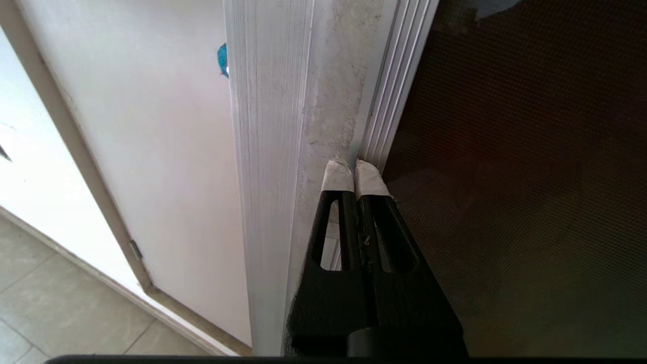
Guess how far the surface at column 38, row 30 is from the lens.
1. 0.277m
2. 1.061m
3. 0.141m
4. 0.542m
4
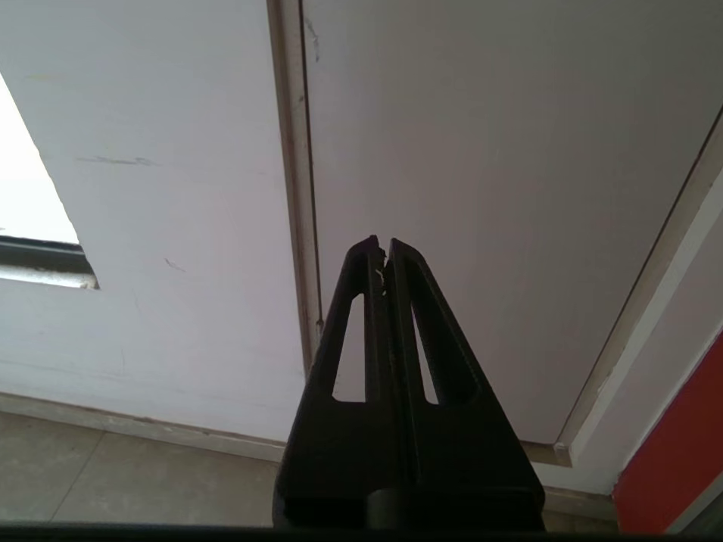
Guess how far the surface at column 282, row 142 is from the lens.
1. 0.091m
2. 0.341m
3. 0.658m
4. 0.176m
3
